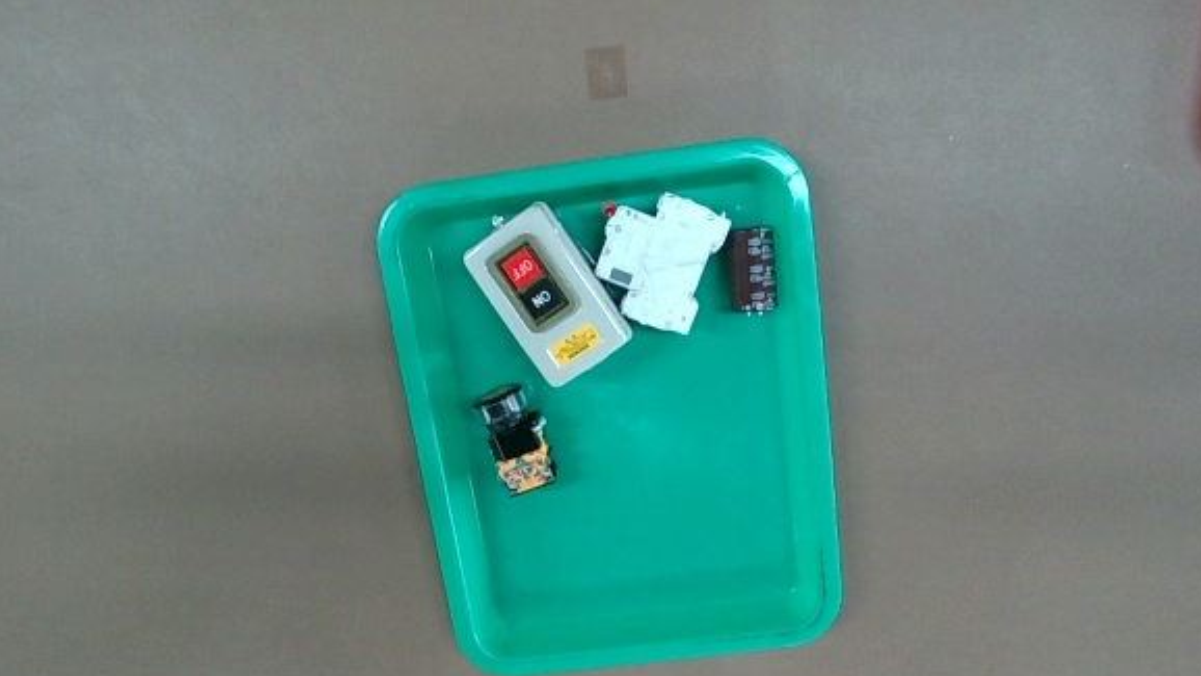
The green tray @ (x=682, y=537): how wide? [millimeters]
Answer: 265 mm
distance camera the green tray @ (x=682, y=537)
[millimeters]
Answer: 556 mm
